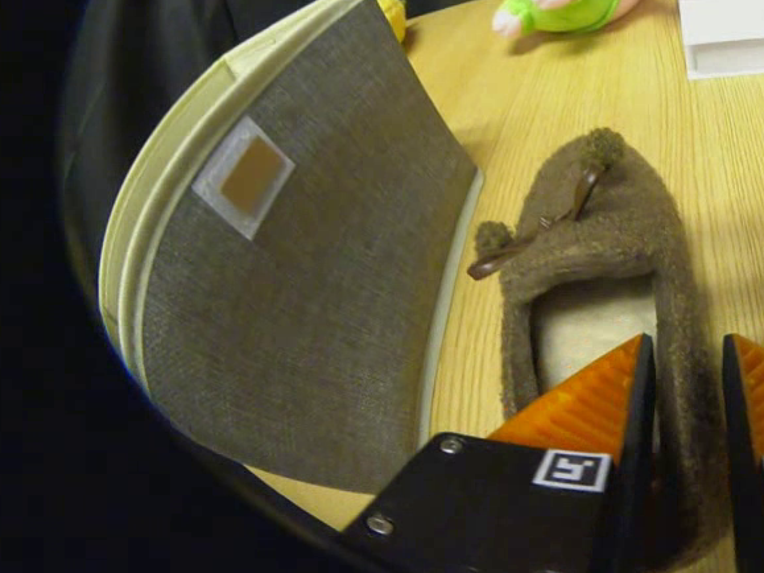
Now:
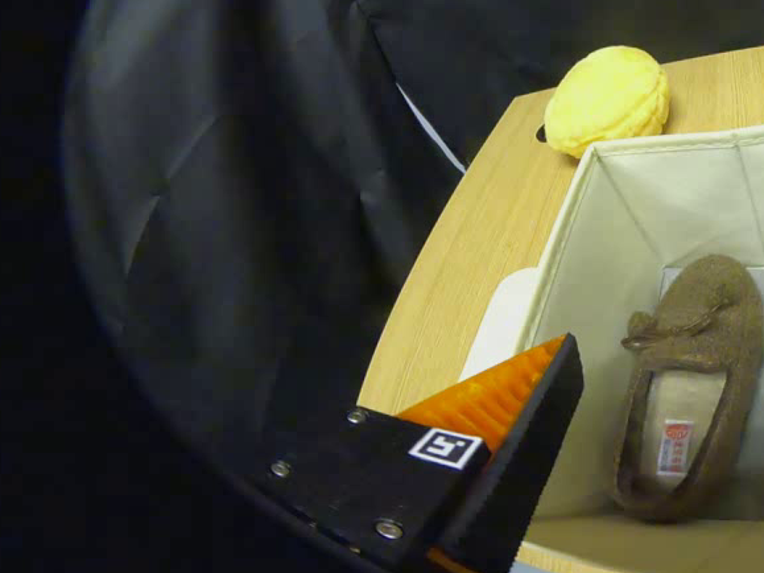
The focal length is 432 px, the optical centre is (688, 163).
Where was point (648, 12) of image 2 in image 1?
out of view
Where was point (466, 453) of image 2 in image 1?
on the gripper
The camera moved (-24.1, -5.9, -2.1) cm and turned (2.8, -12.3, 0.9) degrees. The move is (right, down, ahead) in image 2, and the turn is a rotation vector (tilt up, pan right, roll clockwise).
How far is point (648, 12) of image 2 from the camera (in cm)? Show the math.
Same point in image 1: out of view, so can't triangulate
Estimated depth ≈ 71.3 cm
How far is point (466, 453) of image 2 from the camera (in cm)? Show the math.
Same point in image 1: it moves with the camera, so can't triangulate
Estimated depth ≈ 6.1 cm
